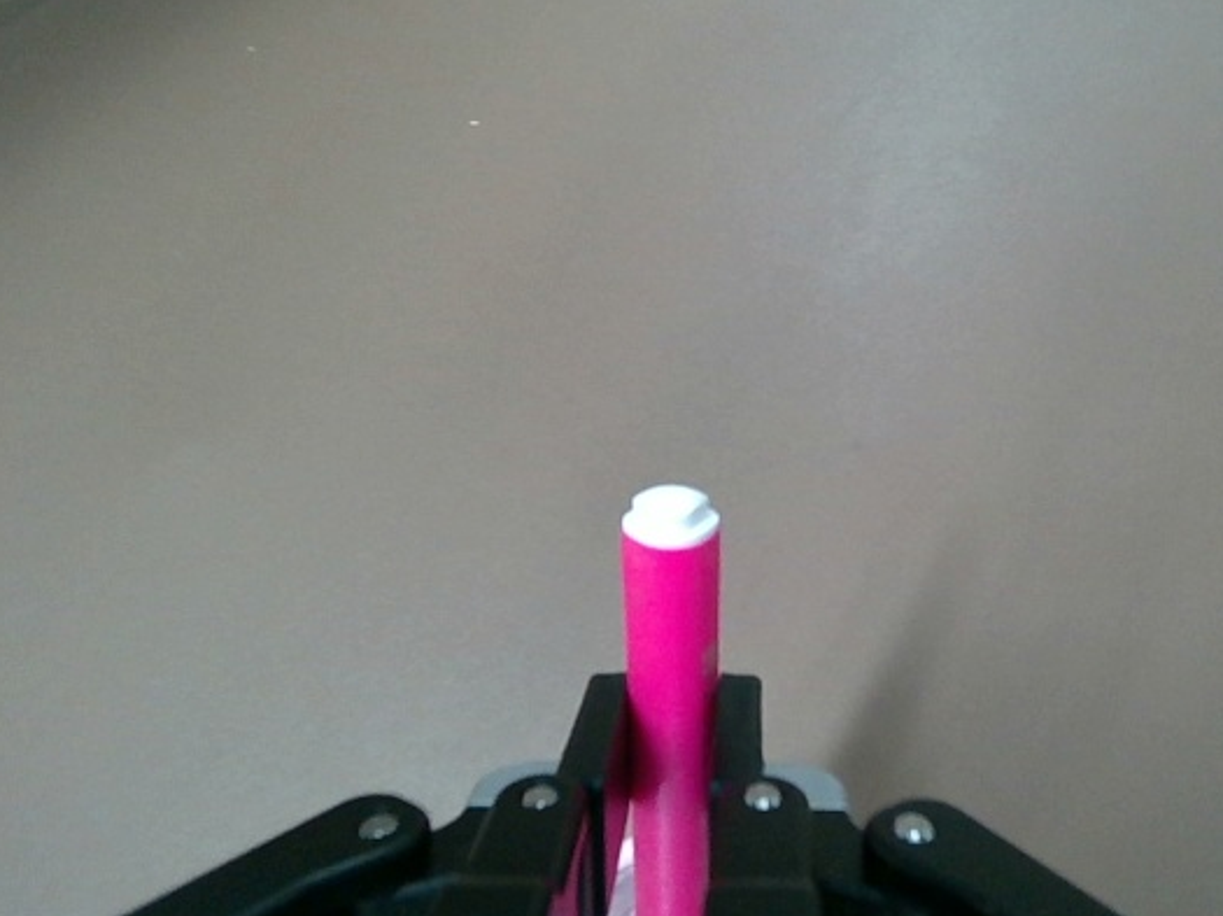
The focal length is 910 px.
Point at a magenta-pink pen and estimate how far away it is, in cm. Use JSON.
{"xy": [672, 527], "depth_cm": 13.1}
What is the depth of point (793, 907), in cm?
9.1
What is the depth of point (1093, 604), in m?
0.311
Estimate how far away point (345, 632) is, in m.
0.319
